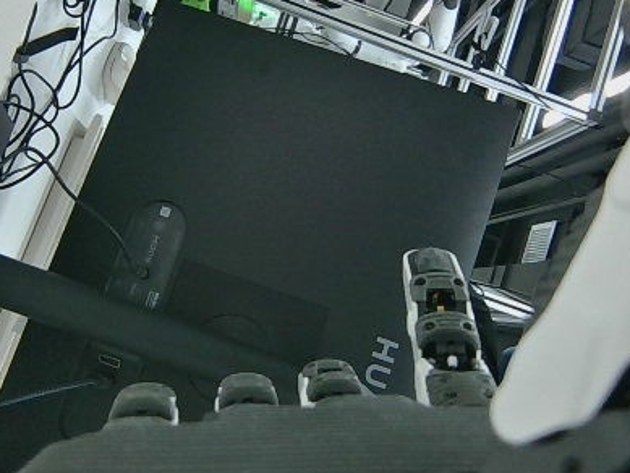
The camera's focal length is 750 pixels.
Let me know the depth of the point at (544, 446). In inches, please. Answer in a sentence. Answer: The depth of the point at (544, 446) is 3.0 inches.
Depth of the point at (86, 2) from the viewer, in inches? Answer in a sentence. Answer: From where the picture was taken, the point at (86, 2) is about 29.4 inches away.
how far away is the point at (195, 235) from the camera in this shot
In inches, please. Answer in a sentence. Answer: Along the camera's viewing axis, the point at (195, 235) is 23.2 inches out.
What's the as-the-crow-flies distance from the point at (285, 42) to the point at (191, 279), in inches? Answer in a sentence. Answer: From the point at (285, 42) to the point at (191, 279) it is 8.3 inches.
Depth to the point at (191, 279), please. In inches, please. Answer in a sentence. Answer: The range from the camera to the point at (191, 279) is 22.9 inches.
